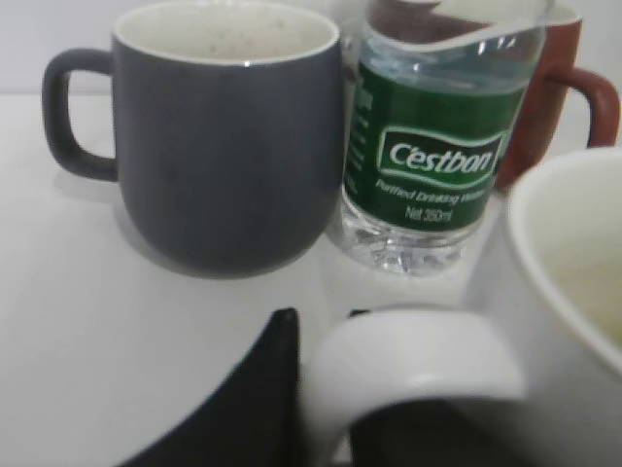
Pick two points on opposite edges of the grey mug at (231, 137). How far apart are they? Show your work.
Physical span ≈ 12.4 cm
Endpoints: (47, 137), (343, 137)
Apparent span = 343 - 47 = 296 px
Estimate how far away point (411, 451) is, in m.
0.06
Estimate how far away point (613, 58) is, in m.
0.37
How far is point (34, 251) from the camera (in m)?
0.19
